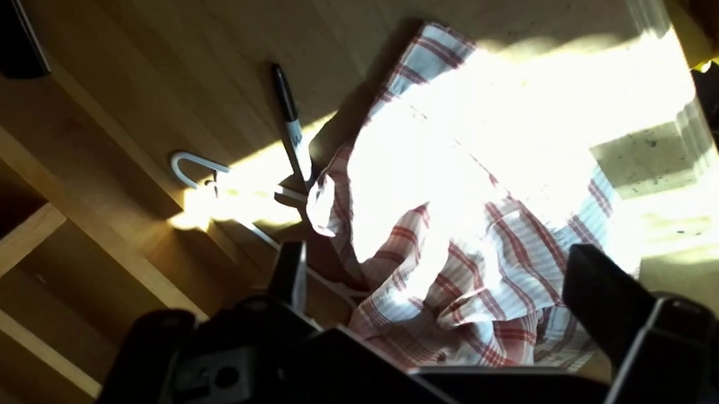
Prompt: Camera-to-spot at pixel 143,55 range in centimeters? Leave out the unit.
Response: 43.8

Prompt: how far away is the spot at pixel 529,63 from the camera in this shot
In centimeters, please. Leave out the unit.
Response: 33.8

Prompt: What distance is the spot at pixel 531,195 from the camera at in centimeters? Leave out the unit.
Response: 38.0

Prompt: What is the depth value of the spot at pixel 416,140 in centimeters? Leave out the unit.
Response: 38.7

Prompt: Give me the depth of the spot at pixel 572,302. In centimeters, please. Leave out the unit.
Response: 15.7

